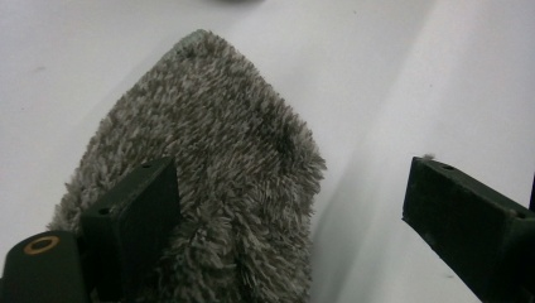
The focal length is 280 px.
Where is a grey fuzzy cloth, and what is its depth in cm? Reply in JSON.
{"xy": [201, 114], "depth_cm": 12.6}
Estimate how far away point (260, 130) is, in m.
0.13
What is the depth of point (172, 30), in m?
0.16
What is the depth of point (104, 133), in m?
0.11
